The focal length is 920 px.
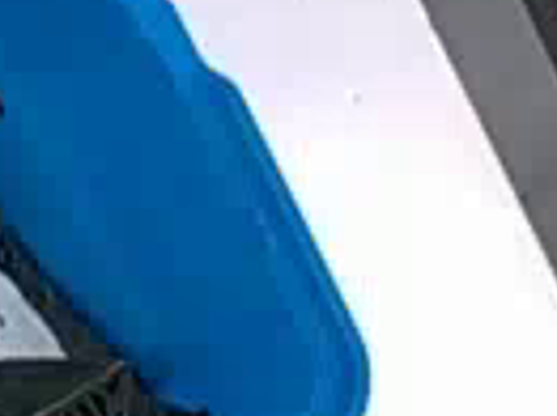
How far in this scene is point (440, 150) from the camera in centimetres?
44.4

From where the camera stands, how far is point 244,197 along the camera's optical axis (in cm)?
29.6

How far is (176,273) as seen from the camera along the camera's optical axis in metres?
0.319

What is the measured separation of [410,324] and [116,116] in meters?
0.176

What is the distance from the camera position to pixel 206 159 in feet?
0.966

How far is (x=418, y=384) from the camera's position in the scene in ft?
1.355

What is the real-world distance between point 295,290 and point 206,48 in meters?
0.126

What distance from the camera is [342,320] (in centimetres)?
30.1

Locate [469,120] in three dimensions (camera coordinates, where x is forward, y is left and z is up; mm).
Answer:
(459, -97, 44)

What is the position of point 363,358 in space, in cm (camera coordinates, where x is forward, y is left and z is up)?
(30.3, -2.8, -4.8)

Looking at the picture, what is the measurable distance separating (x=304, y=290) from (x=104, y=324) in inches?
2.92

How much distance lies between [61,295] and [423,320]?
0.167 metres

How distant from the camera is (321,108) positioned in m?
0.408

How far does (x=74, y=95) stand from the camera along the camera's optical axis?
312 mm

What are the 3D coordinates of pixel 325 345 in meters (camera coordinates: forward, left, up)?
(0.303, -0.016, -0.044)

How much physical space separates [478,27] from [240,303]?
1.410 meters

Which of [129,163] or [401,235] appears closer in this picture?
[129,163]

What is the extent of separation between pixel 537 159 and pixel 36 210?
143.8 cm

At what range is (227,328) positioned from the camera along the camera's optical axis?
1.035 feet

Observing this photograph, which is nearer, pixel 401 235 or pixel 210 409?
pixel 210 409
